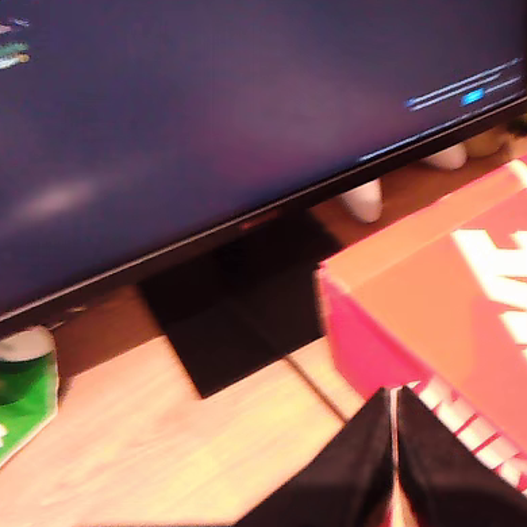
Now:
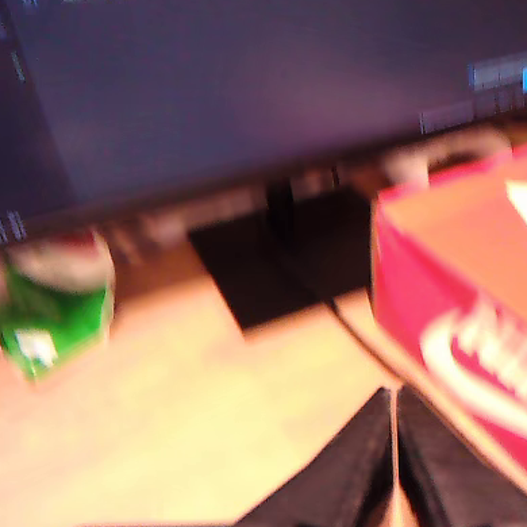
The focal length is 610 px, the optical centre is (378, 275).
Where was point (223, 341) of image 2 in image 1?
[178, 405]
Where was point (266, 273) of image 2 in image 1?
[218, 324]
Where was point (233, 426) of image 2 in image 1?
[193, 504]
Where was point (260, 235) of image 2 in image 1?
[209, 279]
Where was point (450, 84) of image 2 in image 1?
[391, 114]
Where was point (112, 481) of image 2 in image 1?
out of view
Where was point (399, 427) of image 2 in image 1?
on the gripper
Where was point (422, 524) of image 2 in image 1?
on the gripper
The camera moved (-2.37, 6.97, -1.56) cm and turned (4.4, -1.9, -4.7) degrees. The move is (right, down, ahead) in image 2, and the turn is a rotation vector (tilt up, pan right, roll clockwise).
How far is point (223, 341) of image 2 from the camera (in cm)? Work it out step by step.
Same point in image 1: (178, 405)
Lens distortion: small
Without the rotation = (178, 405) rotated by (-4.4, 1.9, 4.7) degrees = (185, 437)
Shift in y = 437 - 341 = 96 px
Pixels from centre = 437 - 275 = 162 px
Depth = (focal length * move down - pixels from centre * move ahead) / shift = (610 * 6.97 - 162 * (-1.56)) / 96 = (4251.7 - (-252.72)) / 96 = 4504.42 / 96 = 46.9 cm
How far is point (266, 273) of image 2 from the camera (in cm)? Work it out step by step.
Same point in image 1: (218, 324)
Lens distortion: small
Without the rotation = (218, 324) rotated by (-4.4, 1.9, 4.7) degrees = (233, 358)
Shift in y = 358 - 273 = 85 px
Pixels from centre = 358 - 275 = 83 px
Depth = (focal length * move down - pixels from centre * move ahead) / shift = (610 * 6.97 - 83 * (-1.56)) / 85 = (4251.7 - (-129.48)) / 85 = 4381.18 / 85 = 51.5 cm
